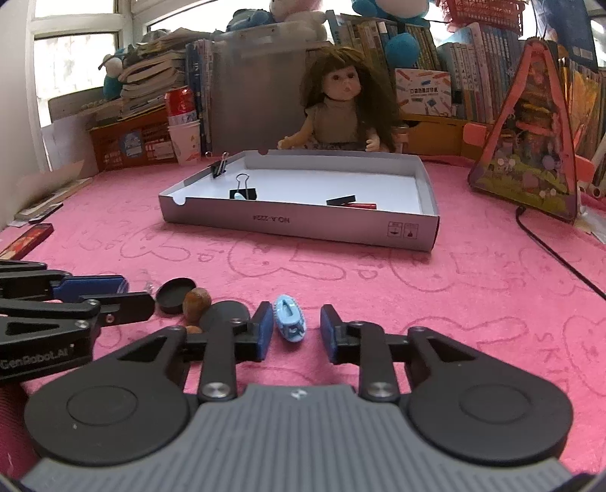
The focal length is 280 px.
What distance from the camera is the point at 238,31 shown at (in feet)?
1.670

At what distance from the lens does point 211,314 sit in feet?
0.556

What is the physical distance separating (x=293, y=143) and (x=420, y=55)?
34.7cm

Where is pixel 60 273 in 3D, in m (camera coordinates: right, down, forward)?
(-0.159, 0.021, 0.136)

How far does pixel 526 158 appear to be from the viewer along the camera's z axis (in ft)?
0.949

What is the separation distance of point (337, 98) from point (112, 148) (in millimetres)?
676

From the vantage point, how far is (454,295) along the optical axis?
18.3cm

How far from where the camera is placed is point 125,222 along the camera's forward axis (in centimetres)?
33.6

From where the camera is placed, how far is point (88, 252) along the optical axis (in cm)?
26.9

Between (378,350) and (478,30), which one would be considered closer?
(378,350)

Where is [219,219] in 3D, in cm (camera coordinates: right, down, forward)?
(-8.3, -2.2, 28.6)

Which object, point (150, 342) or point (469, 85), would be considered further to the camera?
point (469, 85)

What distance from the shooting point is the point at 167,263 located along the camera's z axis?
0.242 m

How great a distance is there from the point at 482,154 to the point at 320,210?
0.909ft

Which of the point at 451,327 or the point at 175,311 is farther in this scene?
the point at 175,311

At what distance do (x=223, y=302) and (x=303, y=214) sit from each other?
0.366 ft

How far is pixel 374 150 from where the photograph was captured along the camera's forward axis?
0.422 meters

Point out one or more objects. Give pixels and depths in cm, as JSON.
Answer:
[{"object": "black round lid", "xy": [176, 294], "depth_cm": 19.6}, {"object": "small pale-blue clip", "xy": [290, 319], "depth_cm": 15.2}]
